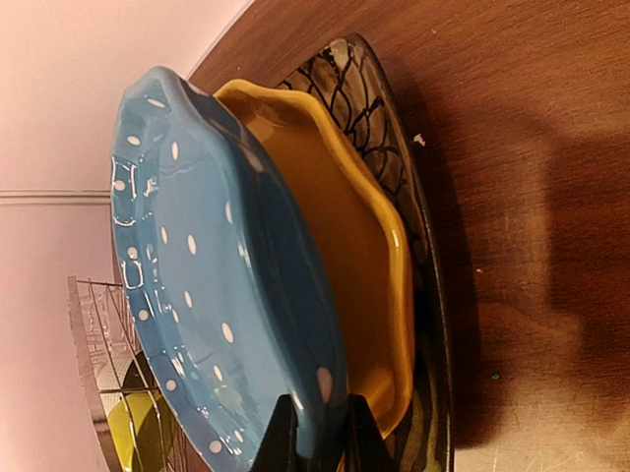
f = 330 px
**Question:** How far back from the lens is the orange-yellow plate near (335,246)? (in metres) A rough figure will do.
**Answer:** Approximately 0.10 m.

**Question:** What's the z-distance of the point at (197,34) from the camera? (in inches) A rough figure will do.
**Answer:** 11 in or so.

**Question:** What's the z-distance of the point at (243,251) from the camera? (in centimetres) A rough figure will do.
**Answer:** About 6 cm.

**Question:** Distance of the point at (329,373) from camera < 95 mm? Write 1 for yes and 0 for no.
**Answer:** 1

